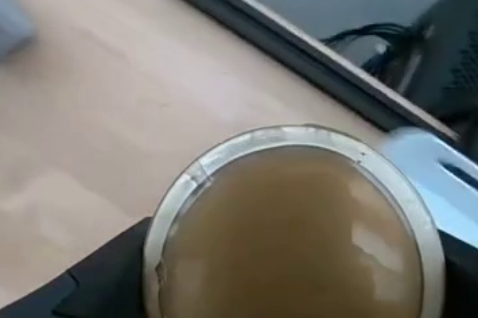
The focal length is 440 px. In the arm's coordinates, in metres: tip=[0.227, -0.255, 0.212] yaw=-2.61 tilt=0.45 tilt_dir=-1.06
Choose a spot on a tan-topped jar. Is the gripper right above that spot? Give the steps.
Tan-topped jar: pixel (291, 270)
Where the gripper would land: (288, 235)
Gap right in the image ~ -0.003 m
Gap up in the image ~ -0.004 m
Image right, in the arm's axes = (cos(yaw), sin(yaw)) = (cos(-2.61), sin(-2.61)) = (-0.862, -0.507)
Image up, in the arm's axes = (-sin(yaw), cos(yaw)) = (0.507, -0.862)
Move = gap right * image right + gap up * image up = -0.003 * (-0.862, -0.507) + (-0.004) * (0.507, -0.862) = (0.001, 0.005) m
Goal = tip + move = (0.227, -0.255) + (0.001, 0.005) = (0.228, -0.250) m
Distance to move = sqrt(0.001**2 + 0.005**2) = 0.005 m
Lined up (within 0.02 m)? 0.005 < 0.02, so yes
